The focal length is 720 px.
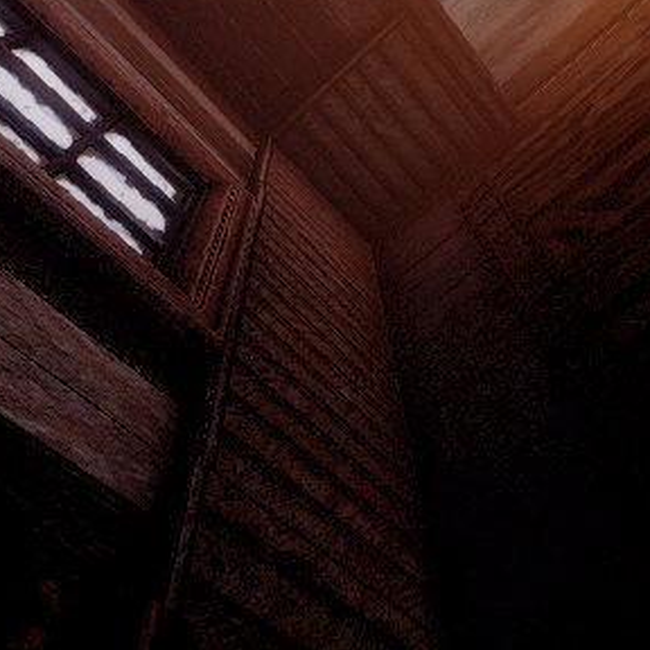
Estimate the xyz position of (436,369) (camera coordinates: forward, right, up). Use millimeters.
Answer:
(2755, 444, -172)

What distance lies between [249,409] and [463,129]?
2.75m

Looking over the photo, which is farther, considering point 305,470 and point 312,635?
point 305,470

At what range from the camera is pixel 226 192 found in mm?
2666

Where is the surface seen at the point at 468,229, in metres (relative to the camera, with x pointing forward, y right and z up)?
(3.46, 0.71, 0.46)

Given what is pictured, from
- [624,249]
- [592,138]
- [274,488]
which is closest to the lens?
[274,488]

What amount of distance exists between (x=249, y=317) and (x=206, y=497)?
84 centimetres

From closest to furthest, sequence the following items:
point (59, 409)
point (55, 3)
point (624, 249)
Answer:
point (59, 409) < point (624, 249) < point (55, 3)

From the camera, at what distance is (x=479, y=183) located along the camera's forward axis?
146 inches

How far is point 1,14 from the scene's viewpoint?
2424mm

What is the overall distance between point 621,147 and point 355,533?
1985 millimetres

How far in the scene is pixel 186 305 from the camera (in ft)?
5.87

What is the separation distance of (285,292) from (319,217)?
125 cm

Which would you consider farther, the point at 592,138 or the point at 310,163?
the point at 310,163

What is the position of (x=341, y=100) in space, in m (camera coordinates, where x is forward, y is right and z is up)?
(3.94, 0.12, 1.19)

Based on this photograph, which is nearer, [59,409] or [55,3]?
[59,409]

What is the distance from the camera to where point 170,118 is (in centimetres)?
269

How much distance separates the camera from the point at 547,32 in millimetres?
8089

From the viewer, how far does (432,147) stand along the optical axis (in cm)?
405

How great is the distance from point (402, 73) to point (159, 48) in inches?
48.2

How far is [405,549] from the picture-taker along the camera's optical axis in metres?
1.92

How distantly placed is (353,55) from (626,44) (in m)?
1.39

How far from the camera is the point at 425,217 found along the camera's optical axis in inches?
157
